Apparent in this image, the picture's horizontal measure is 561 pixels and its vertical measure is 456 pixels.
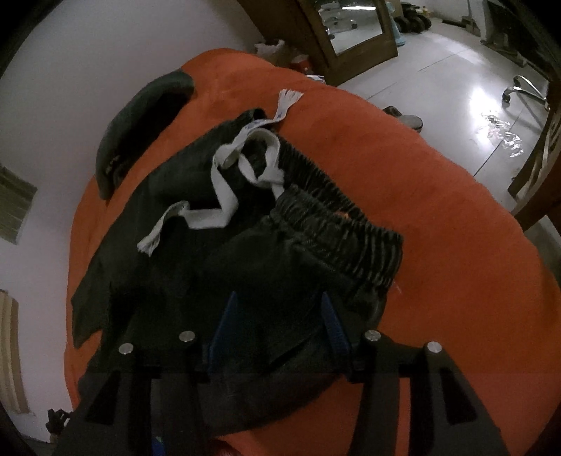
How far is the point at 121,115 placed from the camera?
41.9 cm

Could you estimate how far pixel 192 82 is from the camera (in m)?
0.453

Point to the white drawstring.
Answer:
(223, 185)

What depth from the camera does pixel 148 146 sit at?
50.6 centimetres

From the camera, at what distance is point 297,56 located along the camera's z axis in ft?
2.714

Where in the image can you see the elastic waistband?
(337, 225)

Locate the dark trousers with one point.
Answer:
(246, 273)

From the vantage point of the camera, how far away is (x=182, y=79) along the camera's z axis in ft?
1.401

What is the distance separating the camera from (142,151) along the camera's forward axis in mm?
509
